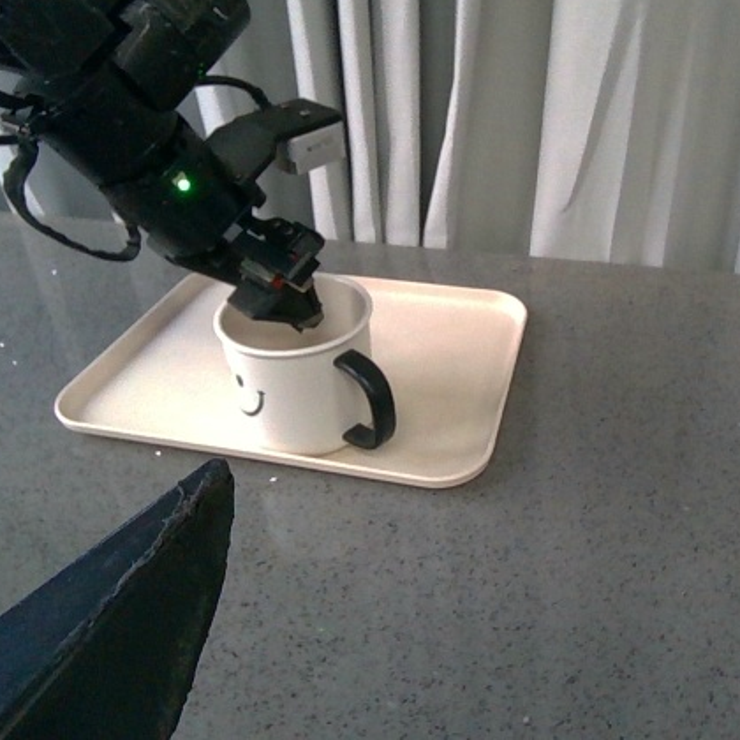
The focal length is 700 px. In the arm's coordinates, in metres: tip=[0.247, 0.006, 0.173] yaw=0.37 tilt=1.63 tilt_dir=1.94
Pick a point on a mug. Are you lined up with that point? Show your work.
Mug: pixel (312, 392)
Where the gripper would land if it went straight down: below the picture
Offset right in the picture: about -0.100 m
Offset up in the picture: about 0.264 m
Picture right, in the arm's axes = (cos(yaw), sin(yaw)) = (cos(0.37), sin(0.37)) = (0.932, 0.362)
Picture up, in the arm's axes = (-sin(yaw), cos(yaw)) = (-0.362, 0.932)
Move = offset right * picture right + offset up * picture up = -0.100 * (0.932, 0.362) + 0.264 * (-0.362, 0.932) = (-0.189, 0.210) m
Target = tip + move = (0.247, 0.006) + (-0.189, 0.210) = (0.058, 0.216) m
Distance to move = sqrt((-0.189)^2 + 0.210^2) = 0.283 m
Lined up (within 0.02 m)? 0.283 >= 0.02, so no
